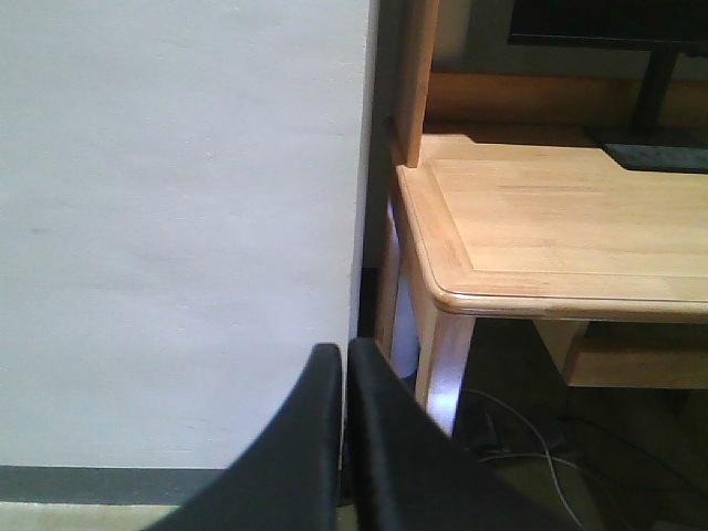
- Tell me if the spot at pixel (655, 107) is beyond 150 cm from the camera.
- no
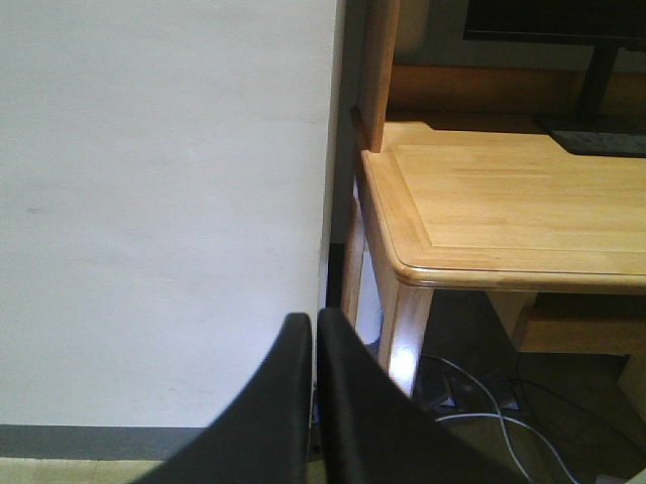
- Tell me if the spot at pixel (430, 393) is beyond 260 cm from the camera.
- no
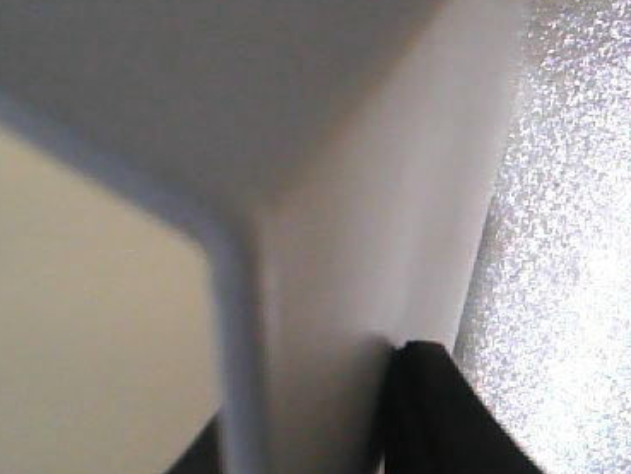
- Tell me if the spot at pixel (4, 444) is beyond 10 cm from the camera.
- yes
